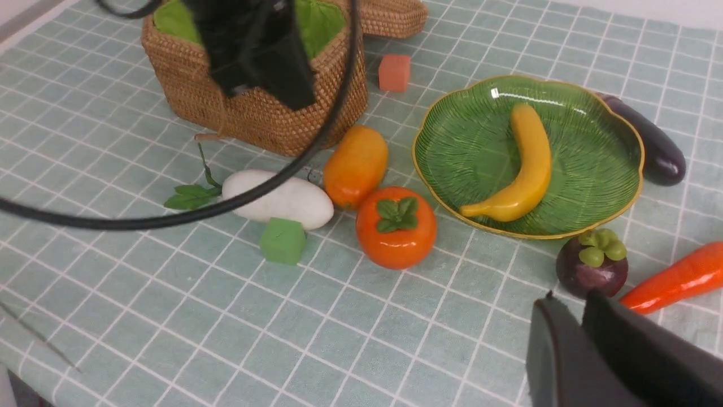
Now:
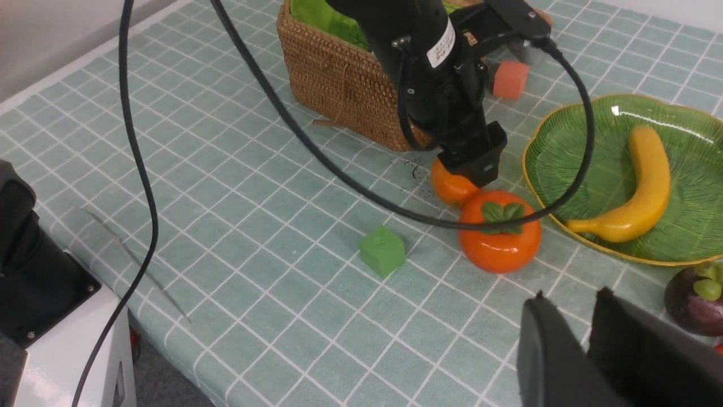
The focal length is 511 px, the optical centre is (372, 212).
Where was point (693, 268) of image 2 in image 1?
[578, 238]
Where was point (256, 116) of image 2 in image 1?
[134, 137]
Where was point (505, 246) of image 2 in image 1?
[403, 242]
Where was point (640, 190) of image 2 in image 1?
[524, 167]
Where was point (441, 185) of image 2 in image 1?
[333, 187]
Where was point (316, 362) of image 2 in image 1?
[223, 392]
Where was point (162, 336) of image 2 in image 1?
[49, 392]
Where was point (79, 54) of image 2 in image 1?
out of view
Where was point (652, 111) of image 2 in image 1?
[529, 89]
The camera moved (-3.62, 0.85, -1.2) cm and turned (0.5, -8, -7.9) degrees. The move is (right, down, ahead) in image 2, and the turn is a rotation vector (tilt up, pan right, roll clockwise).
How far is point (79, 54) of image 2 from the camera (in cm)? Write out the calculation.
In image 1: out of view, so can't triangulate
Depth ≈ 96.0 cm
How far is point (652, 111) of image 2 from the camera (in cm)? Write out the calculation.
In image 1: (529, 89)
Lens distortion: small
Without the rotation = (529, 89) rotated by (-0.5, 8, 7.9) degrees = (627, 116)
Disparity in x = 627 - 652 = -25 px
Pixels from centre = 627 - 372 = 255 px
Depth = (focal length · move right - pixels from centre · move ahead) / disparity = (511 · (-3.62) - 255 · (-1.2)) / (-25) = (-1849.82 - (-306)) / (-25) = -1543.82 / (-25) = 61.8 cm
